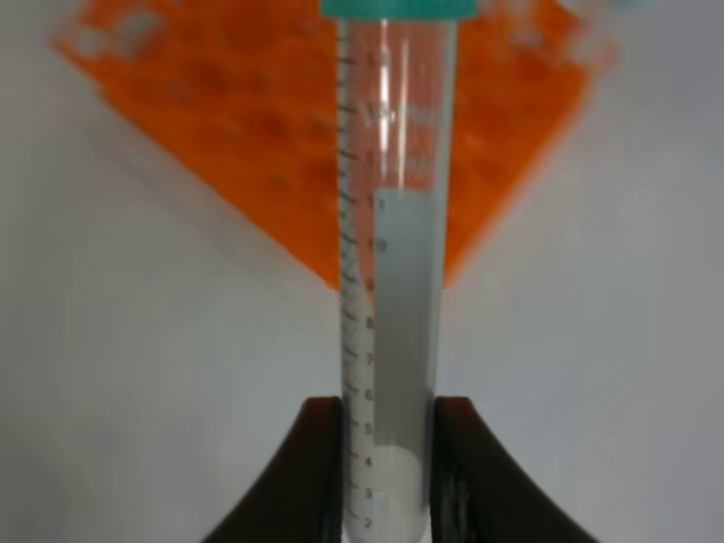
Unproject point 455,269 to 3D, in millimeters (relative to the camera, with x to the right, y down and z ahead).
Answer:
(49, -3, 349)

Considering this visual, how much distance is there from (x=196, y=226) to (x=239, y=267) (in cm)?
3.2

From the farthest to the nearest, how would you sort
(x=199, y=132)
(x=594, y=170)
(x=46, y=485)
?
(x=594, y=170)
(x=199, y=132)
(x=46, y=485)

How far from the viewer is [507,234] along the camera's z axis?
36.0 cm

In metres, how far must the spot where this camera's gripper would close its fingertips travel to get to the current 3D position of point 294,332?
0.234

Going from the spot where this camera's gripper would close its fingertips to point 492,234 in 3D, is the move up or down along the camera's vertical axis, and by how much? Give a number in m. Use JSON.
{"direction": "up", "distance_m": 0.053}

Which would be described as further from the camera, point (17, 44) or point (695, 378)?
point (17, 44)

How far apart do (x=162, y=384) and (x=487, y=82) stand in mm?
220

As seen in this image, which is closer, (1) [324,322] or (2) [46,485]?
(2) [46,485]

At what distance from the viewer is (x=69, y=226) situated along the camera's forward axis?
14.30 inches

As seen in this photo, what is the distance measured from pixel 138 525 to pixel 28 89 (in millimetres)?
334

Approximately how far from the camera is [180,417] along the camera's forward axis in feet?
1.126

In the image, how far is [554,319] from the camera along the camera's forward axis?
1.149 feet

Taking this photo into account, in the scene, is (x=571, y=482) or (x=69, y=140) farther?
(x=69, y=140)

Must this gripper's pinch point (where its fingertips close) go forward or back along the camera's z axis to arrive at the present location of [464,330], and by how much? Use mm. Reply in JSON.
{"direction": "forward", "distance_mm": 230}

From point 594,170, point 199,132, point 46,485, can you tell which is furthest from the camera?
point 594,170

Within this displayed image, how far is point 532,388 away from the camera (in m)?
0.343

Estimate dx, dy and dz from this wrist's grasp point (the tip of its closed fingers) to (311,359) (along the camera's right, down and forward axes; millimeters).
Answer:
(-29, 12, 228)

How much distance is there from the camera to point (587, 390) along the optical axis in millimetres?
343

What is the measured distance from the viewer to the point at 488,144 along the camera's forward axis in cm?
33.5

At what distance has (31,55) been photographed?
14.96 inches

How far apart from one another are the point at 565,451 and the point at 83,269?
262 millimetres

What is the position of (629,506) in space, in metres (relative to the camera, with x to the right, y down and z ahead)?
(0.045, 0.038, 0.115)

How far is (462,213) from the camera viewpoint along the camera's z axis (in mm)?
334

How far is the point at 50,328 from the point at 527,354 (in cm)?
24.4

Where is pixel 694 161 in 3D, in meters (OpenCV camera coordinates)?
(0.178, -0.061, 0.366)

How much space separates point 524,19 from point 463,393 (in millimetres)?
185
